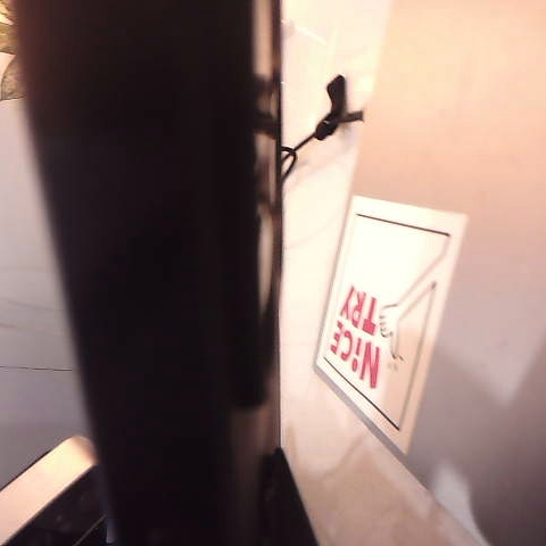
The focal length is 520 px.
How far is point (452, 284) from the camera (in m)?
0.18
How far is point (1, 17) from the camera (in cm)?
89.6
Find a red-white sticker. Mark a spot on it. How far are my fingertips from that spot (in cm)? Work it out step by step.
Where the fingertips would meet: pixel (248, 472), depth ~ 9.6 cm
Red-white sticker: pixel (387, 324), depth ~ 21.6 cm
Ahead = object depth - fingertip depth = 21.6 - 9.6 = 12.0 cm
Right of the fingertips ~ 4.7 cm
Down from the fingertips ~ -1.5 cm
Total distance = sqrt(ahead**2 + right**2 + down**2) = sqrt(12.0**2 + 4.7**2 + (-1.5)**2) = 13.0 cm
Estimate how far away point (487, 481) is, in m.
0.15
